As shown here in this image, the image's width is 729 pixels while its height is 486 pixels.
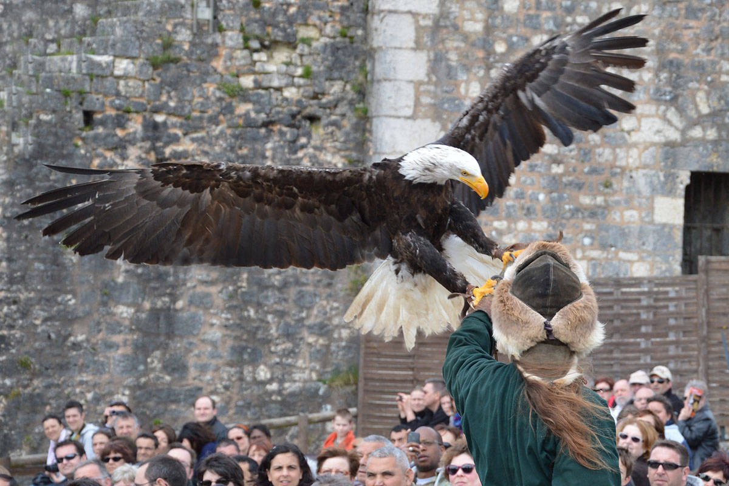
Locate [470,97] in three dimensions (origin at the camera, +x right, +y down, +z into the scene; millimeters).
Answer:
(1016, -1395, 22125)

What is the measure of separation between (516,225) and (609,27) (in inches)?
375

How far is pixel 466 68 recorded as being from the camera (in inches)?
875

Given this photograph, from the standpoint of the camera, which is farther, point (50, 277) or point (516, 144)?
point (50, 277)

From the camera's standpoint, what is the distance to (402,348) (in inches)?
864

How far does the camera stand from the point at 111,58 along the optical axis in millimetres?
21406

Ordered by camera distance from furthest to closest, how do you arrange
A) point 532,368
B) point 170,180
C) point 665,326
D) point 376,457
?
point 665,326, point 170,180, point 376,457, point 532,368

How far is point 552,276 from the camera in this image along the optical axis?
228 inches

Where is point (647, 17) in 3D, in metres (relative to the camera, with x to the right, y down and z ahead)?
(2.77, -2.20, 22.59)

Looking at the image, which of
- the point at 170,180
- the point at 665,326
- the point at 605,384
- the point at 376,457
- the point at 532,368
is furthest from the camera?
the point at 665,326

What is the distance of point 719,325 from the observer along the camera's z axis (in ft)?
67.5

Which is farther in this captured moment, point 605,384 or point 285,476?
point 605,384

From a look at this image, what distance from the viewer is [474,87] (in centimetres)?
2223

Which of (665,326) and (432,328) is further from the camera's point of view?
(665,326)

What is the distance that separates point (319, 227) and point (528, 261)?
6.92m

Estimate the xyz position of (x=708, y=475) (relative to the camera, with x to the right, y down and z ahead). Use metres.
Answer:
(1.67, 1.13, 11.20)

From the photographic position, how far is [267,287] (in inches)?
859

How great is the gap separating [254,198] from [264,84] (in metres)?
9.26

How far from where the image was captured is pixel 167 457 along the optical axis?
436 inches

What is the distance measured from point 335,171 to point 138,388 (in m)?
9.61

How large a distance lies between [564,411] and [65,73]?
16.2 m

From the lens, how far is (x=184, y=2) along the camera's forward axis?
21.6 meters

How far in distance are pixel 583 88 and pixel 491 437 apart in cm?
727
